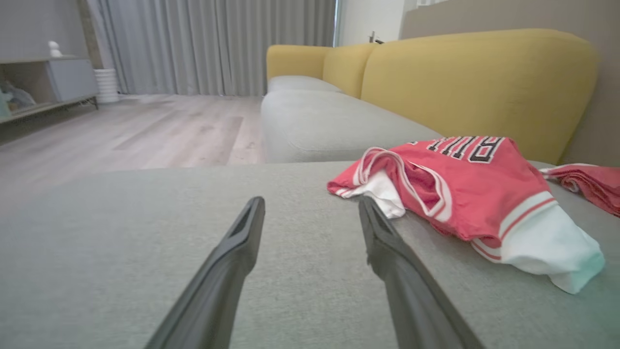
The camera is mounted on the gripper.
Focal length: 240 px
> Work out how far point (129, 46) is from the camera's viewpoint.
Options: 1.35 m | 6.42 m | 0.62 m | 2.94 m
2.94 m
> So how far away from us is point (223, 73) in this picture?
Options: 3.31 m | 0.78 m | 1.60 m
3.31 m
> When you look at this photo, can you tell me which of the two, point (221, 302) or the garment at (460, 189), is positioned farther away from the camera that took it?
Options: point (221, 302) | the garment at (460, 189)
the garment at (460, 189)
> Which is more close to camera, point (265, 57) or point (337, 101)?
Options: point (265, 57) | point (337, 101)
point (337, 101)
> I'd like to know which is nearer the camera: point (143, 190) or point (128, 22).
Options: point (128, 22) | point (143, 190)
point (143, 190)
